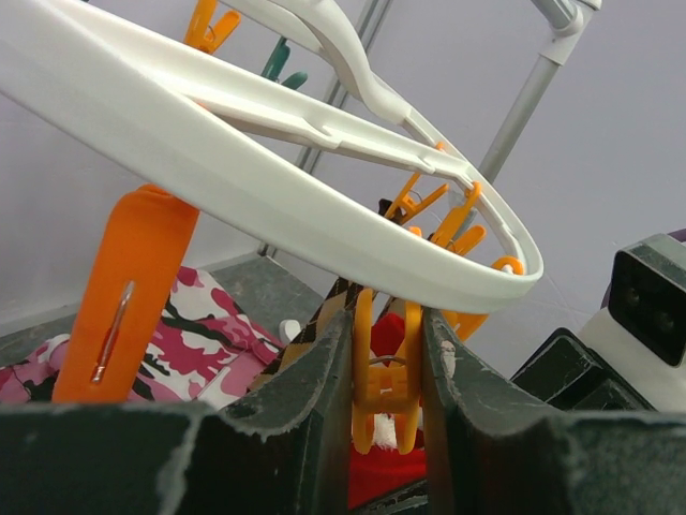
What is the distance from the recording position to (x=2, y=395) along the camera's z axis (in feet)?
1.526

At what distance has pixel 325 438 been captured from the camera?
0.079 metres

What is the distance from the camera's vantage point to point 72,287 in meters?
0.628

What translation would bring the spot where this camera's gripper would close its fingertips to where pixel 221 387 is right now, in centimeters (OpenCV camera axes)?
(-15.6, 13.4, 41.5)

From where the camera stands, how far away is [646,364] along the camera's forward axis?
18.3 centimetres

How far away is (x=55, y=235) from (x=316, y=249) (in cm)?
56.1

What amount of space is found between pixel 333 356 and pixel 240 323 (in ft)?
1.968

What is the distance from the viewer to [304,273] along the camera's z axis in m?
0.936

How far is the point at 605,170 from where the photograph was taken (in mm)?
656

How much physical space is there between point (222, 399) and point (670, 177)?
673 mm

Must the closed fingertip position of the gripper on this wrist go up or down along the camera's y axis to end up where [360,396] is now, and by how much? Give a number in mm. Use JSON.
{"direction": "down", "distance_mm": 19}

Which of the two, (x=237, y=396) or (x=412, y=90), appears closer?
(x=237, y=396)

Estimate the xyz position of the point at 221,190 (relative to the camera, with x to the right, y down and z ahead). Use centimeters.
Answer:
(-2.3, -1.3, 9.4)

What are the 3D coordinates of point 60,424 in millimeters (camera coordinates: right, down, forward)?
(-20, 12, 35)

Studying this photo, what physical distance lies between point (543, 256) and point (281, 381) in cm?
71.8

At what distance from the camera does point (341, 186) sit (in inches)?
34.51

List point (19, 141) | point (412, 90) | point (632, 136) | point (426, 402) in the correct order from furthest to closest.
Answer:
1. point (412, 90)
2. point (632, 136)
3. point (19, 141)
4. point (426, 402)

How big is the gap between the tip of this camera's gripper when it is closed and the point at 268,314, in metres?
0.651

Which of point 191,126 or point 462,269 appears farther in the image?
point 462,269

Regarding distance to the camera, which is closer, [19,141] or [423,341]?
[423,341]

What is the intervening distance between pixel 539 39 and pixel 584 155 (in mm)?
187

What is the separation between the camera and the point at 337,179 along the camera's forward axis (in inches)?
34.65

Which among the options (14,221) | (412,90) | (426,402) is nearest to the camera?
(426,402)

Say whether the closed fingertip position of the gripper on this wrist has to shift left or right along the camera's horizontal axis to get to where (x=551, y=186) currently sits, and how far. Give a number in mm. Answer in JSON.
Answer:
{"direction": "right", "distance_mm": 314}

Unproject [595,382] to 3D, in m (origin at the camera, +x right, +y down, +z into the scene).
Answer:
(0.105, 0.052, 0.181)

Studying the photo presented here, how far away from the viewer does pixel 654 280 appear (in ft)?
0.561

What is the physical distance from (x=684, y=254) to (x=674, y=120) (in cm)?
57.4
